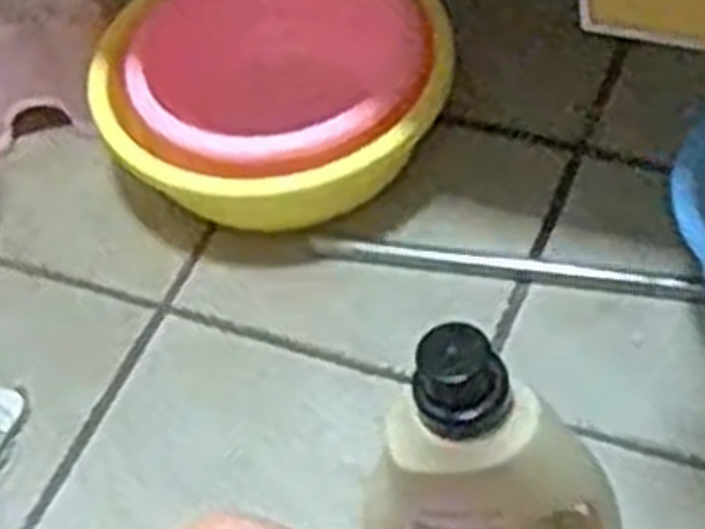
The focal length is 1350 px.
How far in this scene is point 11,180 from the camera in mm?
1376

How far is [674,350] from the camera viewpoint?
46.92 inches

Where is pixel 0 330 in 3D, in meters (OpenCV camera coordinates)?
(-0.325, 0.061, 1.253)

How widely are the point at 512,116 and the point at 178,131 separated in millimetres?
321

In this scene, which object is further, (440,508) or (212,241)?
(212,241)

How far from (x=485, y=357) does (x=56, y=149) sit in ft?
2.261

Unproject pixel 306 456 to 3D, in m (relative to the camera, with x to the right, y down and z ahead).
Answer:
(-0.040, 0.166, 1.168)

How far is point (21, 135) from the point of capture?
54.65 inches

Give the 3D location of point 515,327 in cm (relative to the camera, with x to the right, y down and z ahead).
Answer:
(14.4, 5.6, 119.5)

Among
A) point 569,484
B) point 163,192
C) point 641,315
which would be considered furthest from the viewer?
point 163,192

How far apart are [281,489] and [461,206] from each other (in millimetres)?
324

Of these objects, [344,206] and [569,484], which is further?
[344,206]

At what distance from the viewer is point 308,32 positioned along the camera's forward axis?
1286 millimetres

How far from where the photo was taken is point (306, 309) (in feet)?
4.028

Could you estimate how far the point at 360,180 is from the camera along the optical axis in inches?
49.78

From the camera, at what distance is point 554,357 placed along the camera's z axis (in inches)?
46.97

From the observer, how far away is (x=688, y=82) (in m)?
1.270

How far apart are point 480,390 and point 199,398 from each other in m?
0.411

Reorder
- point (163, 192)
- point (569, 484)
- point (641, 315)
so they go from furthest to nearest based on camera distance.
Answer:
point (163, 192)
point (641, 315)
point (569, 484)

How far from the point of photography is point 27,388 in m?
1.215

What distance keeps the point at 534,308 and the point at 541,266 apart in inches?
1.74

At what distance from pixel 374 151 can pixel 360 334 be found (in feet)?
0.563

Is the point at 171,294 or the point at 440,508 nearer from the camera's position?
the point at 440,508
